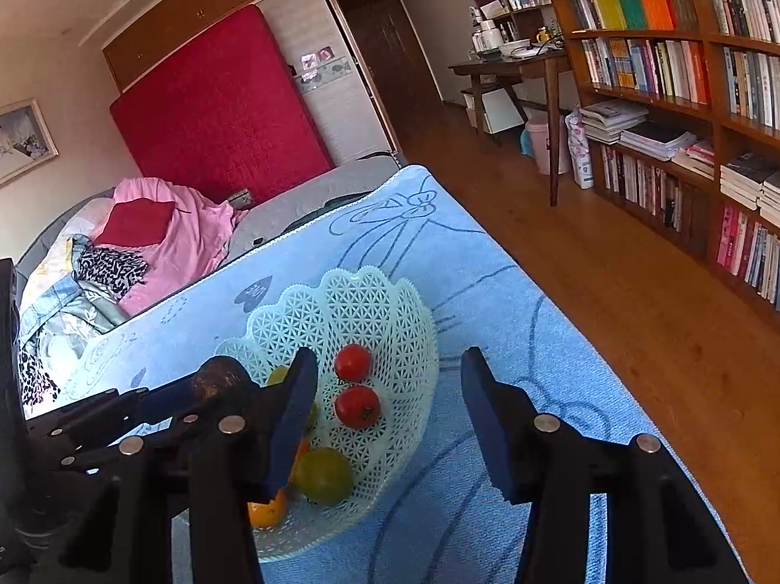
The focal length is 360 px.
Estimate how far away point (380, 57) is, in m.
4.703
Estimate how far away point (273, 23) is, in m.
2.600
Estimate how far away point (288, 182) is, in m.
3.036
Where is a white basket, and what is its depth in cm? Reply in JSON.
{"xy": [359, 307], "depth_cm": 27.2}
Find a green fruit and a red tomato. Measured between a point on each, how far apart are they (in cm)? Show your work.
Green fruit: pixel (324, 479), depth ≈ 16.9 cm
Red tomato: pixel (359, 403), depth ≈ 20.5 cm
Gap in the image plane ≈ 3.8 cm
Depth gap = 20.5 − 16.9 = 3.6 cm
Straight-line distance = √(gap in the image plane² + depth gap²) = √(3.8² + 3.6²) = 5.2 cm
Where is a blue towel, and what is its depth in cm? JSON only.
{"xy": [430, 565], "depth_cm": 13.1}
